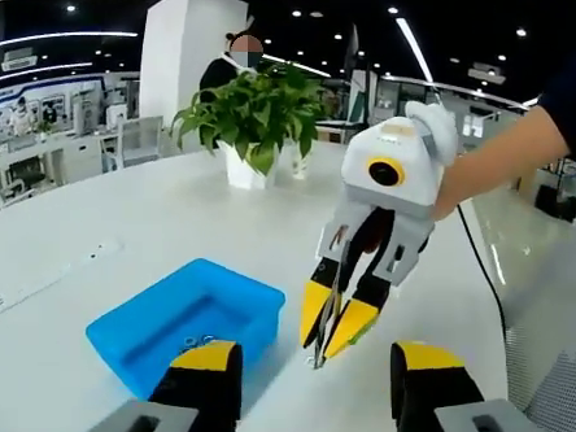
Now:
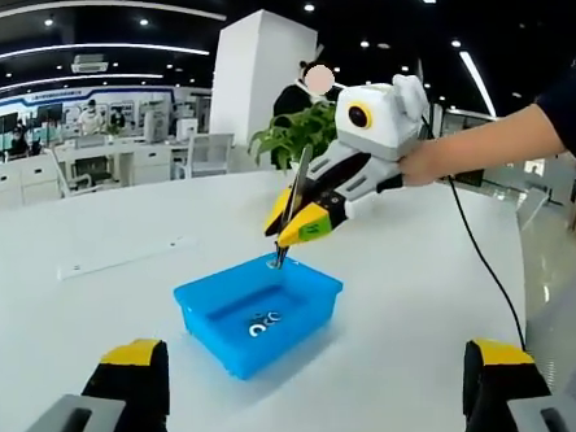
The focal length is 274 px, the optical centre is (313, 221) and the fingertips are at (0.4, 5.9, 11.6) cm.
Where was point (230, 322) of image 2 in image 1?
[156, 356]
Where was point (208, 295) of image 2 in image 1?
[128, 326]
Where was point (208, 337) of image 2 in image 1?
[130, 382]
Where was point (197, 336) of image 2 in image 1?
[122, 379]
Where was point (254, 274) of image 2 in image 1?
[183, 286]
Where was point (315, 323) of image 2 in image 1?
[261, 344]
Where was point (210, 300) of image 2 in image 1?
[131, 332]
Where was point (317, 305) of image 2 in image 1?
[256, 328]
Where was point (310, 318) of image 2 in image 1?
[251, 344]
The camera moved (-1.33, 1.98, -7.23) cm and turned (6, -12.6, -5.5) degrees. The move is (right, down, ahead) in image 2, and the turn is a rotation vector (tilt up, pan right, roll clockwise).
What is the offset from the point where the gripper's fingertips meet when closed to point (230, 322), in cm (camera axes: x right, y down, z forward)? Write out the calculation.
Match in image 1: (156, 356)
Lens distortion: too large to triangulate
Estimated depth ≈ 30.1 cm
Right of the camera ≈ -10.0 cm
Down from the camera ≈ 12.1 cm
Offset = (right, down, depth) - fingertips = (-10.0, 12.1, 30.1) - (0.4, 5.9, 11.6) = (-10.4, 6.2, 18.5) cm
Between the fingers? no
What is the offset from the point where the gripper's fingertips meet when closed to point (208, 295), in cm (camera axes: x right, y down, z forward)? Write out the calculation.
Match in image 1: (128, 326)
Lens distortion: too large to triangulate
Estimated depth ≈ 30.4 cm
Right of the camera ≈ -12.7 cm
Down from the camera ≈ 8.9 cm
Offset = (right, down, depth) - fingertips = (-12.7, 8.9, 30.4) - (0.4, 5.9, 11.6) = (-13.1, 3.0, 18.8) cm
Between the fingers? no
